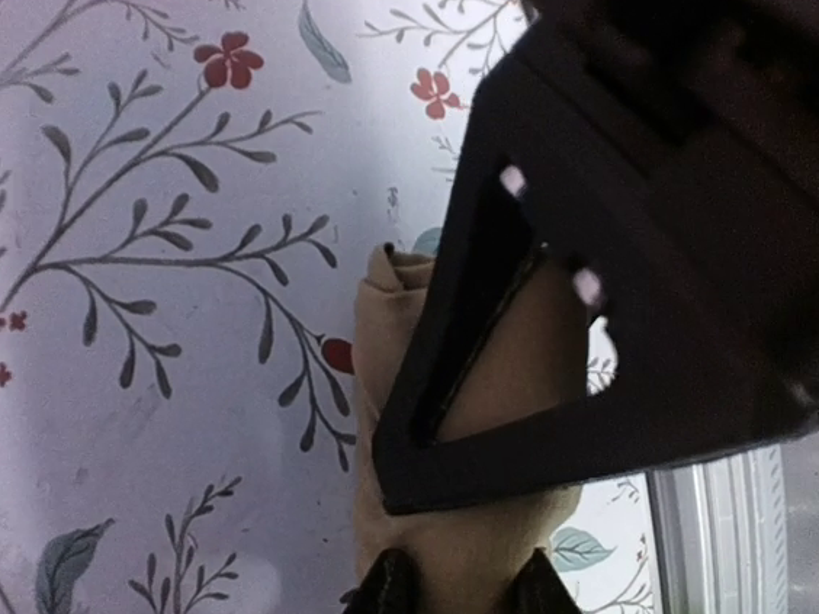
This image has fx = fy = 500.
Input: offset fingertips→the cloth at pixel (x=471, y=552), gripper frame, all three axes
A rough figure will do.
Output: Right 2 mm, up 14 mm, back 6 mm
